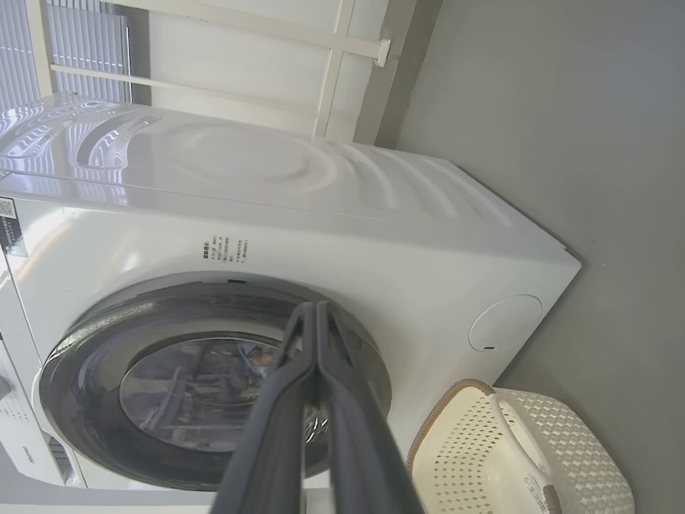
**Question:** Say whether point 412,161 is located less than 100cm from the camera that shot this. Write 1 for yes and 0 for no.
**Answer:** 1

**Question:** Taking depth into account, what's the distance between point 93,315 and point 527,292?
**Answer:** approx. 49.2cm

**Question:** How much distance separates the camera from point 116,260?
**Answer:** approx. 32.1cm

